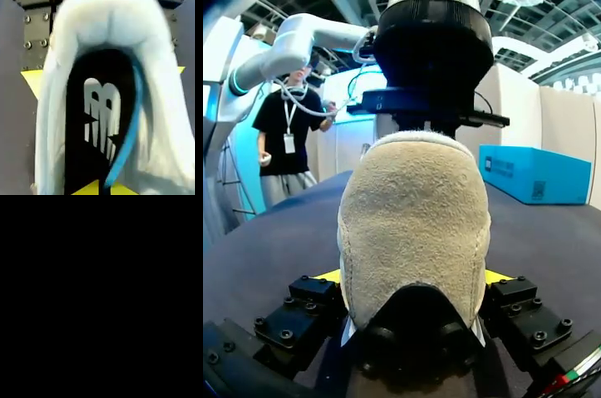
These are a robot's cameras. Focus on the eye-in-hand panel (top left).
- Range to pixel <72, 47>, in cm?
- 7.1 cm or so.
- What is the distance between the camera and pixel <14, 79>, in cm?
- Maybe 16.7 cm.
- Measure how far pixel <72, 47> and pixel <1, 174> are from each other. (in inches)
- It comes to 6.2 in.
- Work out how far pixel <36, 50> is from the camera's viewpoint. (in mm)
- It's about 107 mm away.
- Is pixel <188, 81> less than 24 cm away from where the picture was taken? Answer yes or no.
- Yes.
